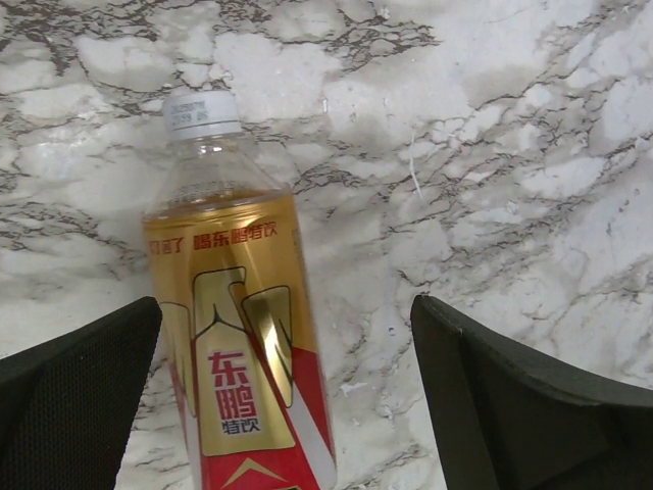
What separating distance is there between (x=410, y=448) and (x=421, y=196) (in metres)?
0.173

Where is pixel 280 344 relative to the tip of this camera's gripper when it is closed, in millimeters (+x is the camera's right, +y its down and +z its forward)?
(-4, 19, 27)

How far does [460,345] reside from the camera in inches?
4.20

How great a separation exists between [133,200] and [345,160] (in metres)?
0.112

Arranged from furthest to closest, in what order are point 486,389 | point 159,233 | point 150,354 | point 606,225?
1. point 606,225
2. point 159,233
3. point 150,354
4. point 486,389

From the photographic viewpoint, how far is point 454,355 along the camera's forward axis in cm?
11.1

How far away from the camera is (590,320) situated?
1.156 feet

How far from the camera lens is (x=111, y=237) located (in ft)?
0.671

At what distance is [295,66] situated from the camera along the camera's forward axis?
0.224 m

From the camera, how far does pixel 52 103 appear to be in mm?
185

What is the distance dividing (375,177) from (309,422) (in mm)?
137

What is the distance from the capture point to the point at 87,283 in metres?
0.204

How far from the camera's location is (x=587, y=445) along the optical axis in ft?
0.201

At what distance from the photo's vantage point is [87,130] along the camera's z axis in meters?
0.192

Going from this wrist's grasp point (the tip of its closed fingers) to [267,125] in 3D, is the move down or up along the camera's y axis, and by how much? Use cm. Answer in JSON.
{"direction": "up", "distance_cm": 8.1}

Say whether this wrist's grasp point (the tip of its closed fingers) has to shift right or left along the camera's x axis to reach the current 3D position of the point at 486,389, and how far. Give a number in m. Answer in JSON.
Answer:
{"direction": "right", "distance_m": 0.048}

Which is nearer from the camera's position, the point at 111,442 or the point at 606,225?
the point at 111,442

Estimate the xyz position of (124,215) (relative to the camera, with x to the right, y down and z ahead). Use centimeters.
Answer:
(-9.6, -1.4, 20.5)

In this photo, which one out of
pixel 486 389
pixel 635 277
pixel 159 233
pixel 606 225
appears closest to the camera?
pixel 486 389

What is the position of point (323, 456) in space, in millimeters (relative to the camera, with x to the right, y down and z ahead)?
(-1, 93, 192)

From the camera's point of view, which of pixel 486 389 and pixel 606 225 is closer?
pixel 486 389

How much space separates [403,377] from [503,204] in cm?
13.0

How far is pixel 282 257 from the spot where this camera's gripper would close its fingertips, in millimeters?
32

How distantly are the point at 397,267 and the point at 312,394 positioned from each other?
0.109m

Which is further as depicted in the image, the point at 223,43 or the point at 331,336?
the point at 331,336

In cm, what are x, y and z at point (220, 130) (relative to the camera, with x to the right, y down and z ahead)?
(-4.6, -4.9, 18.9)

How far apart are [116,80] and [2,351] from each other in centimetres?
13.5
